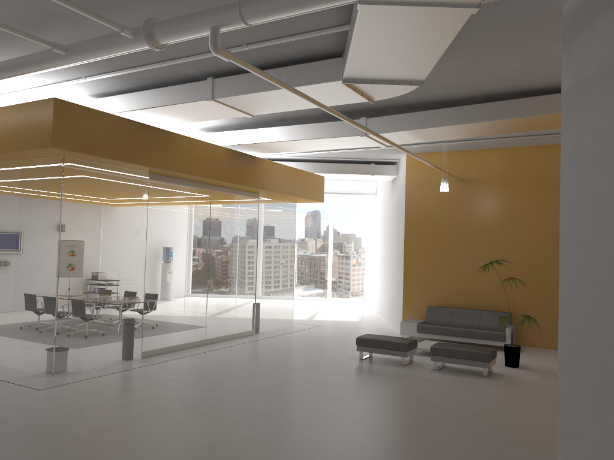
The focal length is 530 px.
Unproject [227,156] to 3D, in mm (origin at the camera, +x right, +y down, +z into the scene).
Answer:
(-1585, -1466, 10611)

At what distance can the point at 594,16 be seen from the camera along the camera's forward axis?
4.73 m

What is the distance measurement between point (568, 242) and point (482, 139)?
6.83 m

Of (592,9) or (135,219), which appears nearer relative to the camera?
(592,9)

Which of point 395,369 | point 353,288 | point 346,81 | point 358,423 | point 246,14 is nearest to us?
point 246,14

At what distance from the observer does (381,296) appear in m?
16.9

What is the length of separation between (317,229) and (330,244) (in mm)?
787

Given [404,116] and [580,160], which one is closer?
[580,160]

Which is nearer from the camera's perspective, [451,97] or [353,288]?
[451,97]

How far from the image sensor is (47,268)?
802 centimetres

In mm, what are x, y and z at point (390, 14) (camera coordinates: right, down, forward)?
(744, -1918, 4732)

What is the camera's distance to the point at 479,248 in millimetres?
12408

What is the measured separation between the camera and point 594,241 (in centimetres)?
462

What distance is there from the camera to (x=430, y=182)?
13061 mm

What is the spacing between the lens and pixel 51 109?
7309mm

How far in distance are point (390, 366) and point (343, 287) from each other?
1199cm

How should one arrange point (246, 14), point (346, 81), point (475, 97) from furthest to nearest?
point (475, 97) > point (346, 81) > point (246, 14)

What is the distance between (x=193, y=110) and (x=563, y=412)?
6381 millimetres

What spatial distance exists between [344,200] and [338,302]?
4117 millimetres

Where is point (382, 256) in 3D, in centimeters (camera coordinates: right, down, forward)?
(239, 84, 1678)

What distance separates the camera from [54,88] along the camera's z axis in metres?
8.65

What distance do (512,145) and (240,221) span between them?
634cm

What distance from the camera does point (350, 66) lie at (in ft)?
20.0
